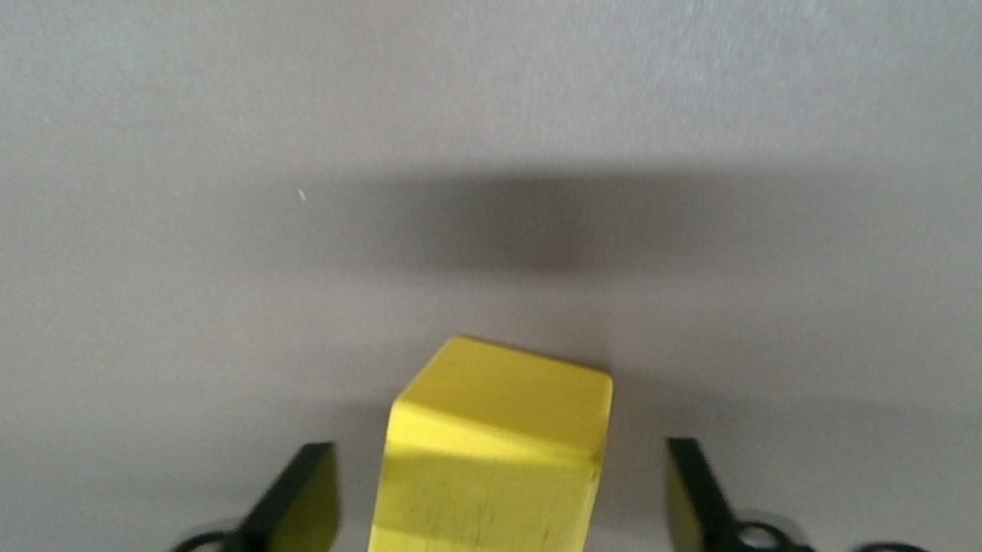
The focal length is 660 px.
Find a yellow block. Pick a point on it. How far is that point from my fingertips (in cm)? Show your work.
Where the fingertips would meet: at (501, 460), depth ≈ 16.4 cm
Yellow block: at (490, 488), depth ≈ 15.2 cm
Ahead = object depth - fingertip depth = 15.2 - 16.4 = -1.2 cm
Right of the fingertips ≈ -0.2 cm
Down from the fingertips ≈ 0.2 cm
Straight-line distance = √(ahead² + right² + down²) = √((-1.2)² + (-0.2)² + 0.2²) = 1.2 cm
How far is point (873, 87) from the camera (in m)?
0.166
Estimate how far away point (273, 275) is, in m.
0.201
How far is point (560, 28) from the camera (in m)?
0.176
